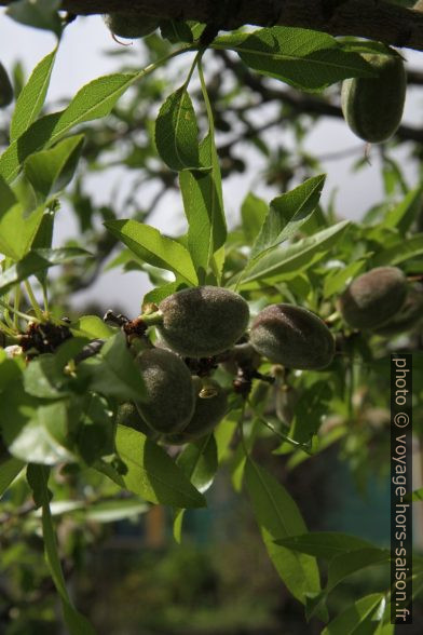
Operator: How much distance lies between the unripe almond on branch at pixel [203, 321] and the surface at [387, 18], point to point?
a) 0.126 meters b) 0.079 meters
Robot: a
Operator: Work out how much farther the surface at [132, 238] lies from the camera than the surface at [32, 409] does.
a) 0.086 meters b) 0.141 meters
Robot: a
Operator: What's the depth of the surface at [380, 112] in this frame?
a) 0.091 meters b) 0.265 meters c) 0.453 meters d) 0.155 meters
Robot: c
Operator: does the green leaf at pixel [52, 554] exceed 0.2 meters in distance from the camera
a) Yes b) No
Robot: a
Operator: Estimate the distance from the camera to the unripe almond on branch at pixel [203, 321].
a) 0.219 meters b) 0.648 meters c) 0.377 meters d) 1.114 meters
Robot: c
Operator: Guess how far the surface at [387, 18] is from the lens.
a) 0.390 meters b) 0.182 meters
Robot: a
